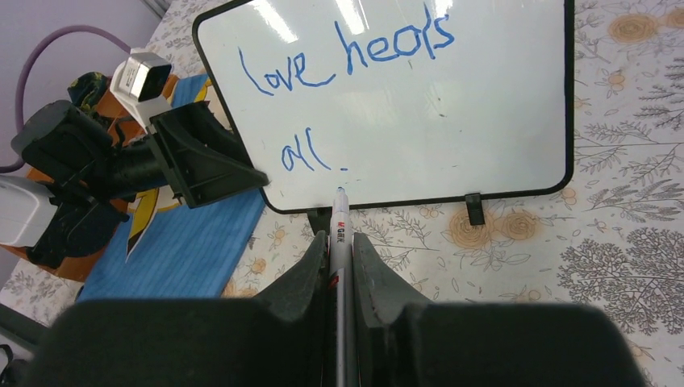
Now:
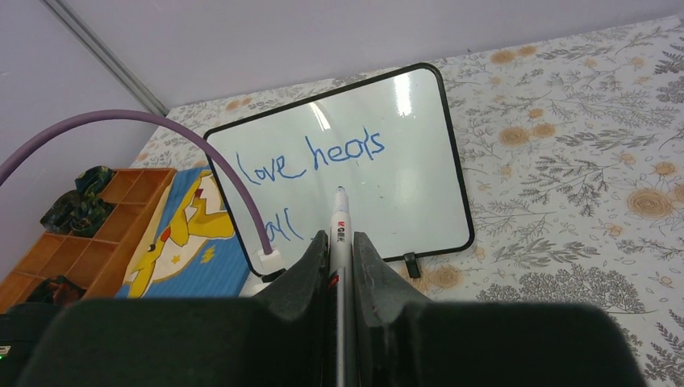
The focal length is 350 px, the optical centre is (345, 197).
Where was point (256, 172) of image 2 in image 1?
[267, 77]
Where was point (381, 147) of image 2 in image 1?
[448, 39]
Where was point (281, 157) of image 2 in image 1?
[301, 55]
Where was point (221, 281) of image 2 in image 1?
[232, 215]
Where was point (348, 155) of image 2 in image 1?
[397, 51]
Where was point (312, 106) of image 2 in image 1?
out of view
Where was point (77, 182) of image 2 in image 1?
[70, 92]
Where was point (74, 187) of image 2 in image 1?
[67, 97]
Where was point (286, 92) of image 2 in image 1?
out of view
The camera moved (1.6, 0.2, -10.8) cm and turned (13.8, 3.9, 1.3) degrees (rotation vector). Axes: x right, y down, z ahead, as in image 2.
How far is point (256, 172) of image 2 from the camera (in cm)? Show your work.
In image 1: (267, 77)
Lens distortion: small
With the camera's turn undone = (267, 77) rotated by (-13.8, -3.9, -1.3) degrees = (244, 166)
Parallax in x = 244 − 256 = -12 px
Pixels from centre = 244 − 345 = -101 px
Depth = (focal length × move right − pixels from centre × move ahead) ÷ parallax = (350 × 1.6 − (-101) × (-10.8)) ÷ (-12) = (560 − 1090.8) ÷ (-12) = -530.8 ÷ (-12) = 44.2 cm
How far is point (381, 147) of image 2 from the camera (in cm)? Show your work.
In image 1: (448, 39)
Lens distortion: small
With the camera's turn undone = (448, 39) rotated by (-13.8, -3.9, -1.3) degrees = (414, 132)
Parallax in x = 414 − 381 = 33 px
Pixels from centre = 414 − 345 = 69 px
Depth = (focal length × move right − pixels from centre × move ahead) ÷ parallax = (350 × 1.6 − 69 × (-10.8)) ÷ 33 = (560 − (-745.2)) ÷ 33 = 1305.2 ÷ 33 = 39.6 cm
